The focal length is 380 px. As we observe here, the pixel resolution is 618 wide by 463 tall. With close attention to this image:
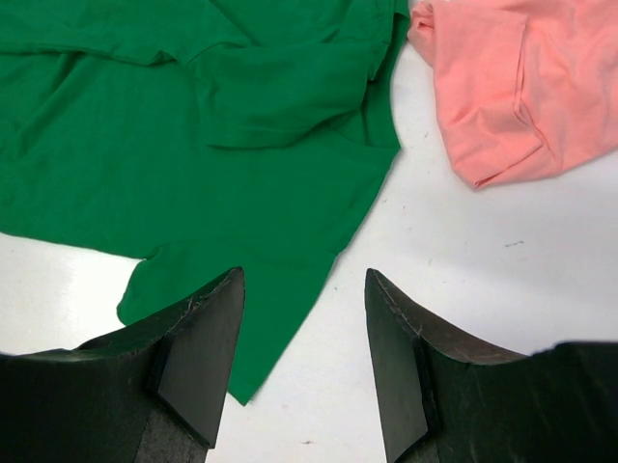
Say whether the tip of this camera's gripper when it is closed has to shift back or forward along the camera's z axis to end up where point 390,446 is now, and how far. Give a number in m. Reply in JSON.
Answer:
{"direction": "back", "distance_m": 0.056}

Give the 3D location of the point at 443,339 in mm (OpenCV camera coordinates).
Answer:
(27, 23, 80)

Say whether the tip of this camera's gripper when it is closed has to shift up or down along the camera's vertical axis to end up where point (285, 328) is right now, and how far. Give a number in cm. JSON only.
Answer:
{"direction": "down", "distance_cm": 8.2}

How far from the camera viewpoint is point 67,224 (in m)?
0.40

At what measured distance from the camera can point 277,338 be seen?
15.07 inches

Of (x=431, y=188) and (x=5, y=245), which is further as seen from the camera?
(x=5, y=245)

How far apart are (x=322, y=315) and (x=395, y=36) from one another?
29.1cm

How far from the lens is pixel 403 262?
37.9 centimetres

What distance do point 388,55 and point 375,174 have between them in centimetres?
12.1

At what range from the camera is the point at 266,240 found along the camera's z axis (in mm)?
386

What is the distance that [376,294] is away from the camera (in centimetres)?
11.8

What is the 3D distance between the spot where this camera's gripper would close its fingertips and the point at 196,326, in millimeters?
63

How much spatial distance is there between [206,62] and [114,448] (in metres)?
0.38

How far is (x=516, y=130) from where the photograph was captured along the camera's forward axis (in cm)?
36.2

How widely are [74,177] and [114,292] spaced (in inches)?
5.13

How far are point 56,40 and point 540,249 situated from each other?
540 millimetres

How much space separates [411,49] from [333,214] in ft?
0.61

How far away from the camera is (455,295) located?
374 millimetres

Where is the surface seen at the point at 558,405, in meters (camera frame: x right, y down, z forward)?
(0.022, 0.016, 0.034)

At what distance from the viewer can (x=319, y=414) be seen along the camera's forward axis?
37.9 centimetres

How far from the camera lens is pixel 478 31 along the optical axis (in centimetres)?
35.6

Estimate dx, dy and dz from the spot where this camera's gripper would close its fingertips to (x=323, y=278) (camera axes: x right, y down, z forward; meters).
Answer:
(0.012, 0.030, 0.231)

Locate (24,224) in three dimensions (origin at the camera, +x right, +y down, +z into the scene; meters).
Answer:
(-0.314, -0.005, 0.403)

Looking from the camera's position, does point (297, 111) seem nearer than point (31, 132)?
Yes
